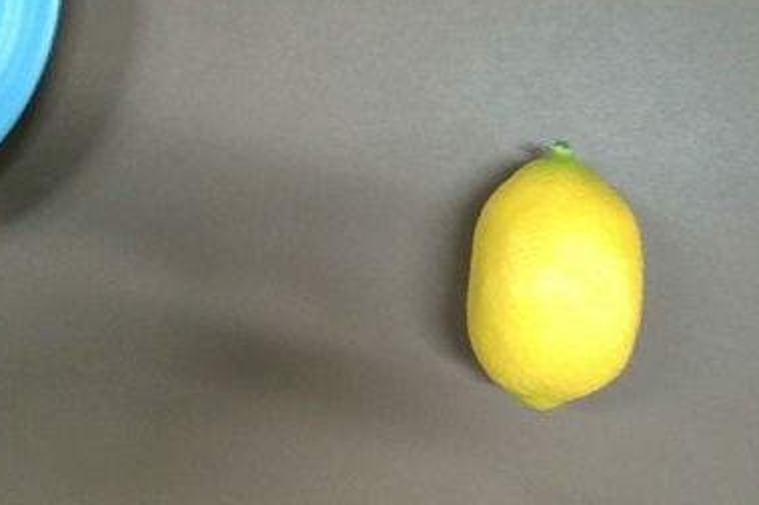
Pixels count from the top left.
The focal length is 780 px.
max dimension of the lemon - 9.2 cm
the lemon - width - 5.6 cm
the lemon z-depth - 24.6 cm
